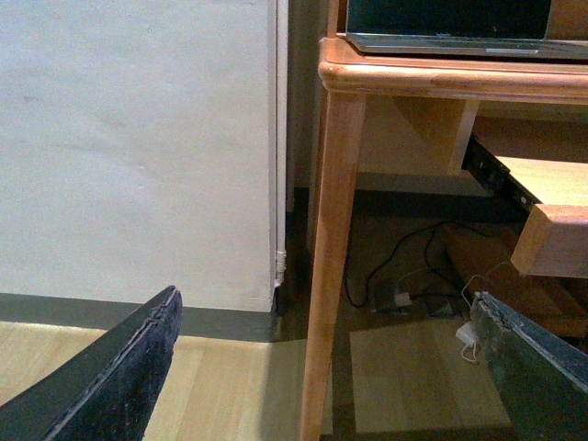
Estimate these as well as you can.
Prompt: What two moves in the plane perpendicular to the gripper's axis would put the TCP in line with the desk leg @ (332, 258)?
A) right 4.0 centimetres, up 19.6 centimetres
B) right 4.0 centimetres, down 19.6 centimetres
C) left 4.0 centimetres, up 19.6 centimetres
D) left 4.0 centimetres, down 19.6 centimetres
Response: B) right 4.0 centimetres, down 19.6 centimetres

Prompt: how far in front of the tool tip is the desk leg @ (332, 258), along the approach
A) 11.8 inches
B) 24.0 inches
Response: A) 11.8 inches

